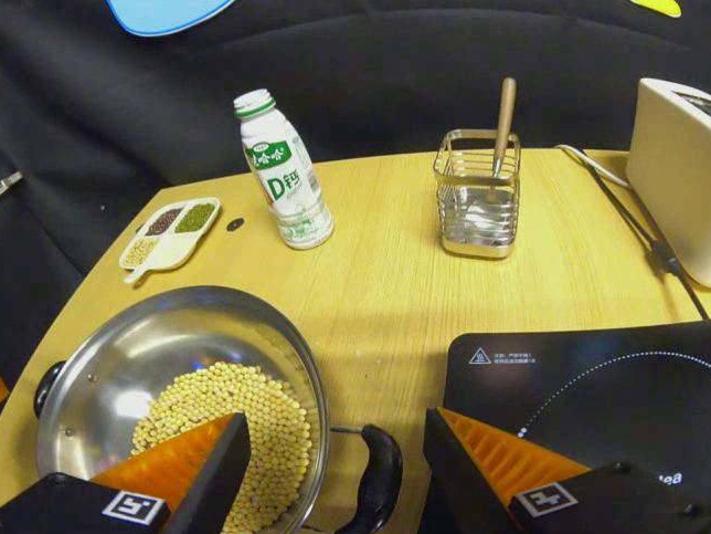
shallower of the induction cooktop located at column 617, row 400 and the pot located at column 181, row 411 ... The induction cooktop.
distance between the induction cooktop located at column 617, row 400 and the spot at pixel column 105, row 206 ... 930 millimetres.
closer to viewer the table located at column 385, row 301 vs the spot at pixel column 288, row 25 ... The table located at column 385, row 301.
